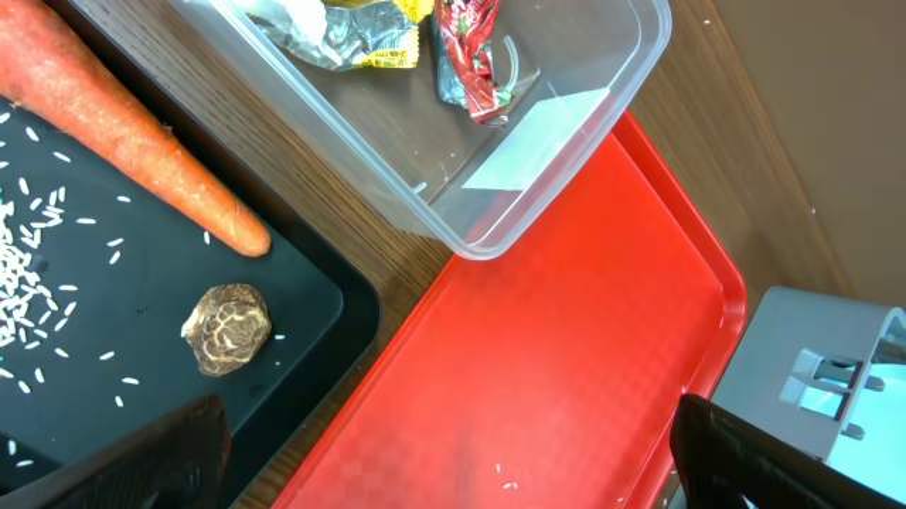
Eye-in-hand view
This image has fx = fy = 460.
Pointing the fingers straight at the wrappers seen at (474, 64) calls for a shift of 1.3 cm right and 5.4 cm up.
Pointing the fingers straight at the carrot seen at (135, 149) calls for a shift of 13.7 cm left and 2.7 cm up.
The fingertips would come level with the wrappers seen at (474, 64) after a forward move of 24.0 cm.
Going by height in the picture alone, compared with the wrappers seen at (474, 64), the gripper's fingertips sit lower.
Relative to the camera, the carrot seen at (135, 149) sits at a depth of 19.7 cm.
